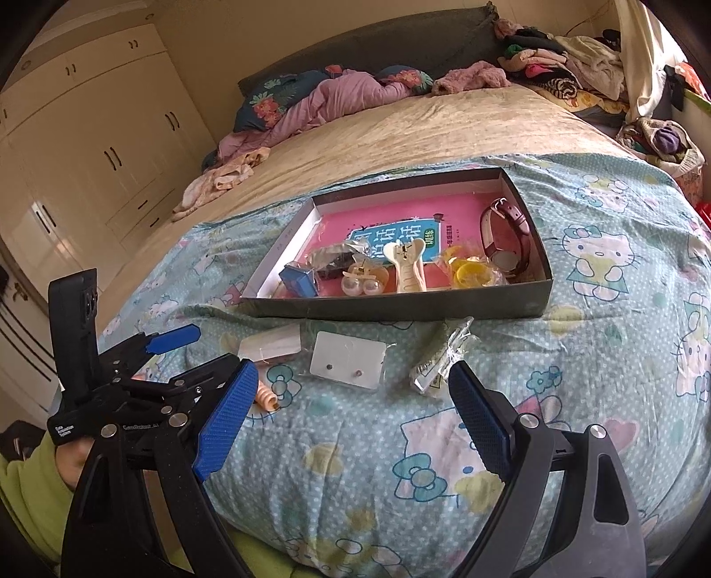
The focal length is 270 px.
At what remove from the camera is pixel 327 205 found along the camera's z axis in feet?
1.391

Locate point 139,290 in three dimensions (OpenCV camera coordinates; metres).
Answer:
(-0.563, -0.004, 0.556)

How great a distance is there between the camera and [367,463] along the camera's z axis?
6.56 inches

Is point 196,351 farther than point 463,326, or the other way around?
point 196,351

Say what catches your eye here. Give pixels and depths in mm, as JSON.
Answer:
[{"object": "watch", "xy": [507, 235], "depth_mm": 259}]

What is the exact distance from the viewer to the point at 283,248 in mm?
357

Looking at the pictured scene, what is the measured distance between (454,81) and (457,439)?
1.501 meters

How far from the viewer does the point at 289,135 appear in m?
1.360

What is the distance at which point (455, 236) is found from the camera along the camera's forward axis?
284mm

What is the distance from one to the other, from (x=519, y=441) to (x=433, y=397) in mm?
131

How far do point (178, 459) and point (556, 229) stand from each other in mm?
349

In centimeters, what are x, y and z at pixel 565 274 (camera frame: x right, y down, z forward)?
(19.8, -1.6, 19.8)

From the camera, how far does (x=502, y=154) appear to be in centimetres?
39.6

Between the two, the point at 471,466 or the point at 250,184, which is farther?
the point at 250,184

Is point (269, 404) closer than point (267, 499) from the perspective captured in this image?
No

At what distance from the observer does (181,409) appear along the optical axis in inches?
4.58

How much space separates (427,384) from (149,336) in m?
0.254

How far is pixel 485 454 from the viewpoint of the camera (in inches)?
2.84
